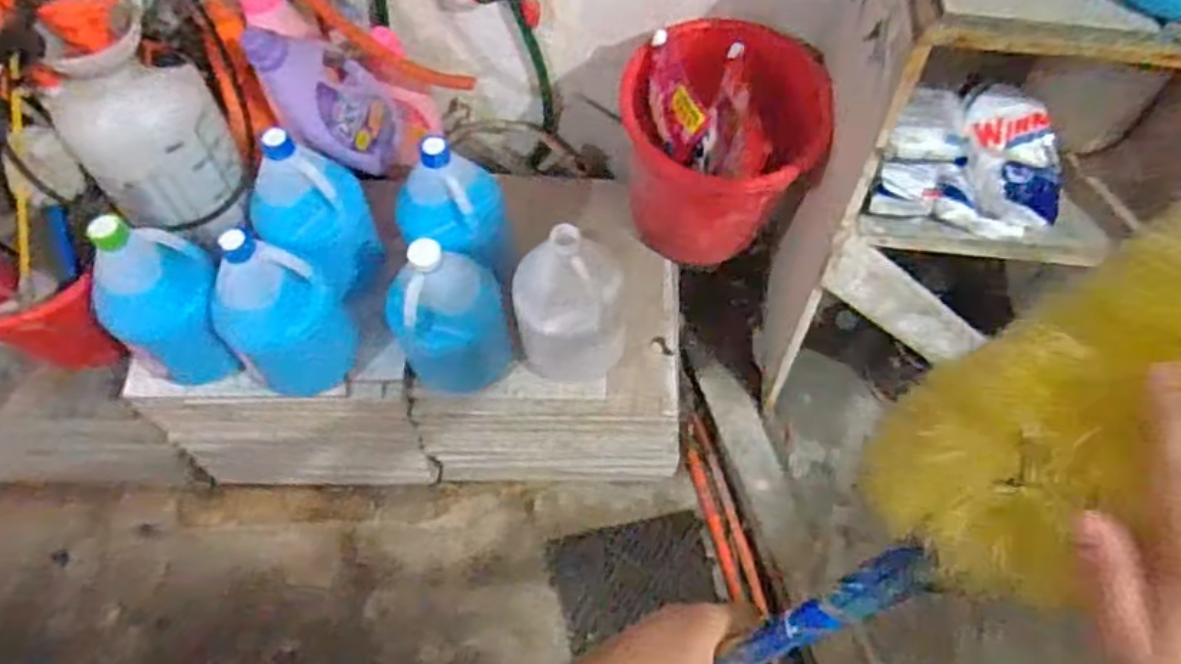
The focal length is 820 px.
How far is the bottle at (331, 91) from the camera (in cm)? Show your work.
Endpoints: (242, 46), (402, 134)
True span ≈ 25.0 cm
Apparent span = √((402 − 242)² + (134 − 46)²) = 183 px
Depth = focal length × true span / apparent span = 820 × 25.0 / 183 = 112.0 cm
